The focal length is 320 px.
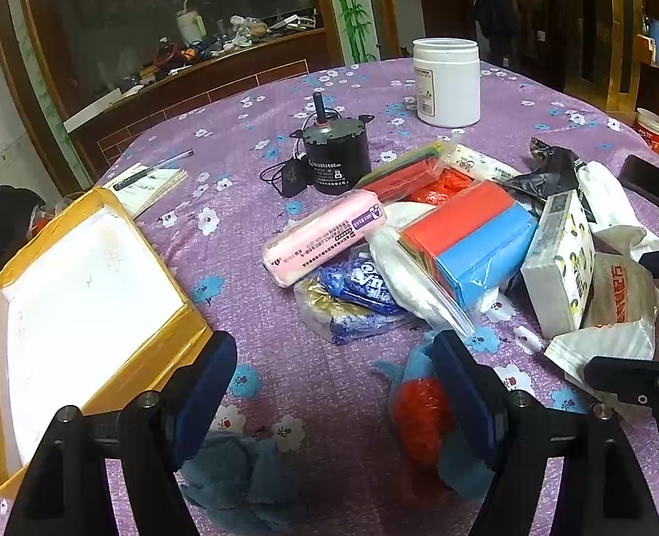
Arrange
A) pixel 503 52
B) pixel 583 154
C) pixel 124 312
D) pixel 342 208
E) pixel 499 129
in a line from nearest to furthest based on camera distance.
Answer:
pixel 342 208
pixel 124 312
pixel 583 154
pixel 499 129
pixel 503 52

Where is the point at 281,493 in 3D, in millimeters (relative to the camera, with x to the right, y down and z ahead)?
(-19, 89, 101)

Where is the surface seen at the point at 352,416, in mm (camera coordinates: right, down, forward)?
(11, 74, 145)

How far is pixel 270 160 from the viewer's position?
353 mm

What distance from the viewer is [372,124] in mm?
382

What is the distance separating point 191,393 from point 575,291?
0.566ft

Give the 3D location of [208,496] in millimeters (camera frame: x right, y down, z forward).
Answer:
(-48, 91, 94)

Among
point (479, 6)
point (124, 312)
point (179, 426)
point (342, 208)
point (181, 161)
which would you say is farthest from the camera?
point (479, 6)

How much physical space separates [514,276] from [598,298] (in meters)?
0.067

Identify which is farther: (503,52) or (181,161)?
(503,52)

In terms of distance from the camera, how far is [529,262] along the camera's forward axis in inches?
5.31

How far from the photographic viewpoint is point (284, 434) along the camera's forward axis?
0.145m

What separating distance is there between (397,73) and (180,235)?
0.537 metres

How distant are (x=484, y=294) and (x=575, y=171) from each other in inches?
6.47

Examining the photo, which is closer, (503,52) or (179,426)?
(179,426)

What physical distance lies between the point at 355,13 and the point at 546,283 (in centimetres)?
141.7

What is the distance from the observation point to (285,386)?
6.50 inches

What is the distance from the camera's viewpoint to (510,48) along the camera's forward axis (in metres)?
2.168

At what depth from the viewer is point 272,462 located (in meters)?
0.106

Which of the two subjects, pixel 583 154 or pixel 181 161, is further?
pixel 181 161

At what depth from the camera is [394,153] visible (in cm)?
31.1

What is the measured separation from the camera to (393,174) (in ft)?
0.692

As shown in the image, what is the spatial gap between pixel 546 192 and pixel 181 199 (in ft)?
1.202
